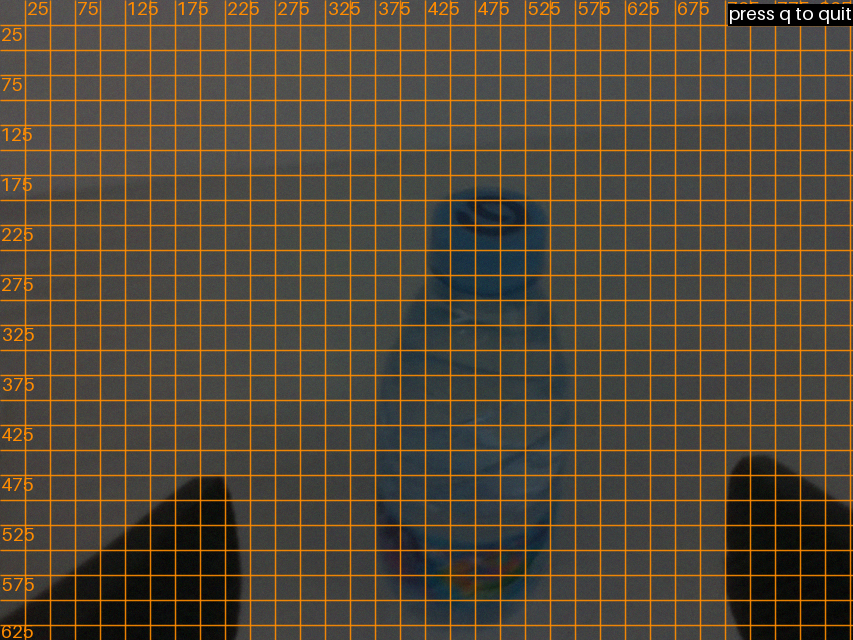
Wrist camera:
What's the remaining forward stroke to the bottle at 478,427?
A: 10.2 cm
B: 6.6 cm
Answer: A
